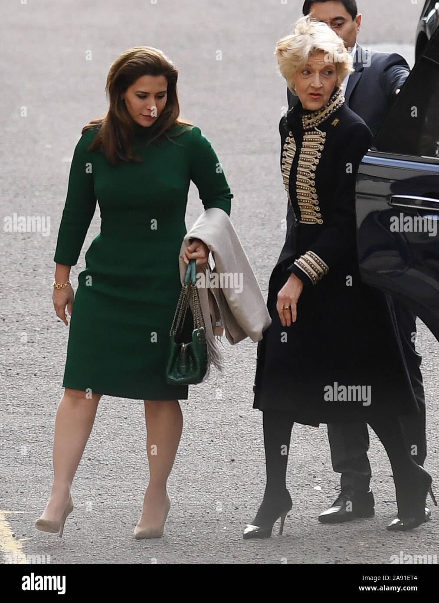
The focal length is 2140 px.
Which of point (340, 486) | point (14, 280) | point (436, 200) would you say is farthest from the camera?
point (14, 280)

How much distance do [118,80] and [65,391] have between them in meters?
1.17

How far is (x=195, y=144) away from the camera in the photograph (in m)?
7.52

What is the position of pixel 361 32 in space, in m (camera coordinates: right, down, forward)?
(1.88, -3.56, 28.31)

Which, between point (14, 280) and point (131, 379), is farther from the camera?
point (14, 280)

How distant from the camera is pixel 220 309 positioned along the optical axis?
7.52m

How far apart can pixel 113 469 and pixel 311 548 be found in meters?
1.56

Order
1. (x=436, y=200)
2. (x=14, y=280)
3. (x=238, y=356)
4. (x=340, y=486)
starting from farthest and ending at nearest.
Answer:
1. (x=14, y=280)
2. (x=238, y=356)
3. (x=340, y=486)
4. (x=436, y=200)

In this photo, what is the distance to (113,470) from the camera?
879cm

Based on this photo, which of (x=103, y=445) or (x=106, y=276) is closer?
(x=106, y=276)

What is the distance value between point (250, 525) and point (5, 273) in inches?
253

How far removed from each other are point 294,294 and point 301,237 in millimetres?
296

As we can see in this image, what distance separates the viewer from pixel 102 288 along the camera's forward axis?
7.60 m

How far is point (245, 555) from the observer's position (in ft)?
24.1

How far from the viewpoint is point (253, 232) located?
15.4 meters

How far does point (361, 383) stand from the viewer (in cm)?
742

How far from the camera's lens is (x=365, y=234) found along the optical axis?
269 inches

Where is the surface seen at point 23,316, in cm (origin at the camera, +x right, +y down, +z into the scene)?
(-115, 9, 1248)

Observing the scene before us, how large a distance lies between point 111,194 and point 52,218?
8846 millimetres

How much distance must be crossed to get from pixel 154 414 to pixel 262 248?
6.97 m

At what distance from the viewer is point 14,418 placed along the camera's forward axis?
9828 mm

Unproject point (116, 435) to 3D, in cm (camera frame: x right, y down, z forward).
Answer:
(-46, 59, 947)

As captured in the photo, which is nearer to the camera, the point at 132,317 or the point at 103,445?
the point at 132,317
